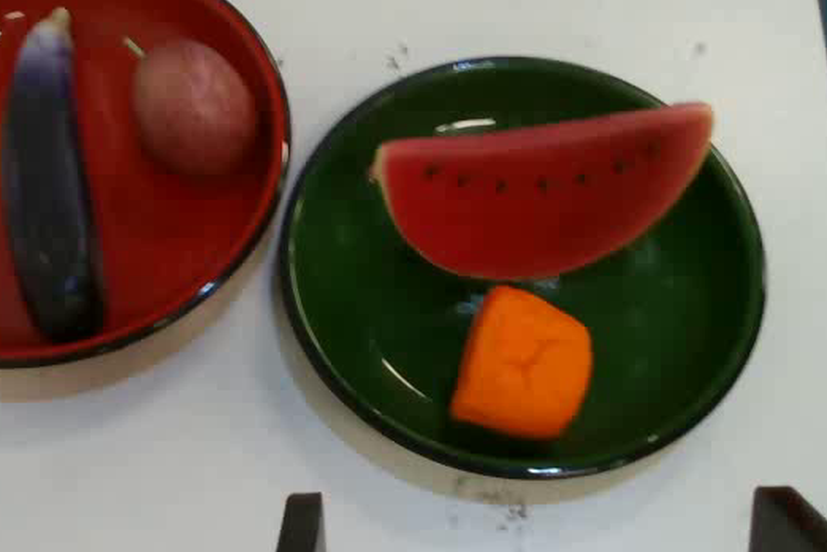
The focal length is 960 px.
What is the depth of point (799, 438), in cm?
43.6
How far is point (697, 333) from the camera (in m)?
0.447
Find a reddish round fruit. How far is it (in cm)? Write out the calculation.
Position in the image: (194, 108)
Opposite edges: (197, 43), (197, 176)
Span in the image = 176 - 43 = 133 px
Real span ~ 6.3 cm
Depth = focal length * real span / span in the image = 960 * 6.3 / 133 = 45.5 cm
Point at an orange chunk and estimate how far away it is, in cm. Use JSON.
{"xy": [522, 365], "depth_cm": 39.7}
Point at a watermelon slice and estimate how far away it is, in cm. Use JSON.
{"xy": [539, 187], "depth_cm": 42.0}
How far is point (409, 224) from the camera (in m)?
0.423
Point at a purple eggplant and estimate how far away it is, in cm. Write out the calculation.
Position in the image: (48, 210)
Opposite edges: (1, 182), (83, 172)
Span in the image = sqrt((83 - 1)**2 + (182 - 172)**2) = 83 px
Real span ~ 3.7 cm
Depth = focal length * real span / span in the image = 960 * 3.7 / 83 = 42.8 cm
